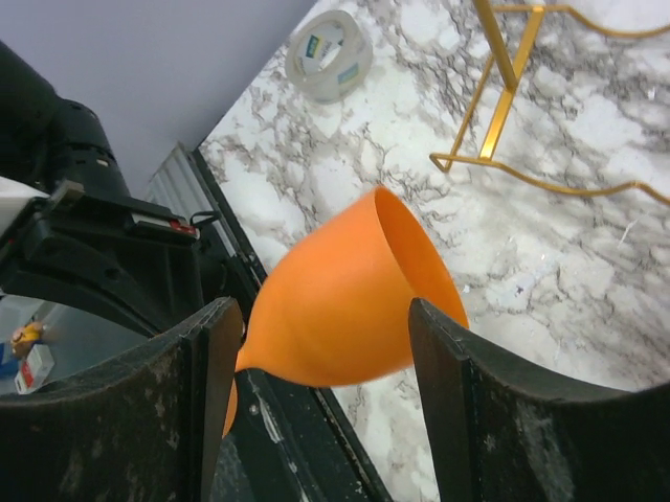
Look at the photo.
The bowl located at (345, 298) has a width of 72 mm.
The camera is separated from the bowl located at (345, 298) by 163 mm.
Taking its longest dimension, the bowl located at (345, 298) measures about 118 mm.
